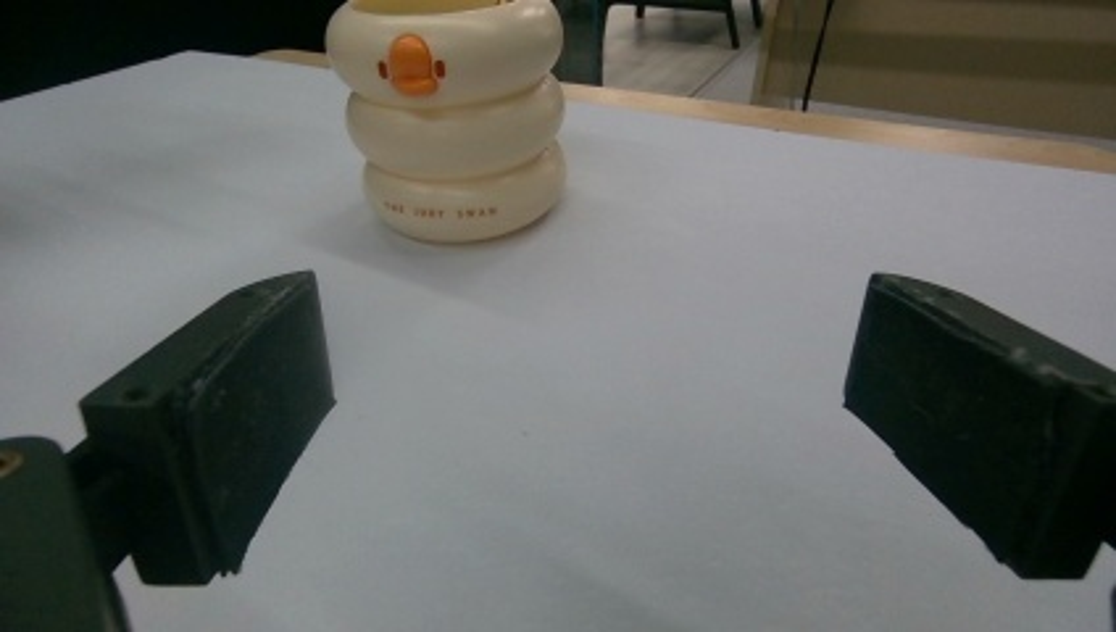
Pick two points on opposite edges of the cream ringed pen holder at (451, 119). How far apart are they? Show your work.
Real size ≈ 9.6 cm
Edge pixels: (346, 121), (561, 121)
Apparent size = 561 - 346 = 215 px
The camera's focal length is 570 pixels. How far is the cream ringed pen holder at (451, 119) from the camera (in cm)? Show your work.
Distance from the camera = focal length · real size / apparent size = 570 · 9.6 / 215 = 25.5 cm
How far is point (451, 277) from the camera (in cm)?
25.4
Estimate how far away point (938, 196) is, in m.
0.294
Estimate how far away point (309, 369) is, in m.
0.086
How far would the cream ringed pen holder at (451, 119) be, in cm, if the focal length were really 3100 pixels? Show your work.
Distance from the camera = focal length · real size / apparent size = 3100 · 9.6 / 215 = 138.4 cm
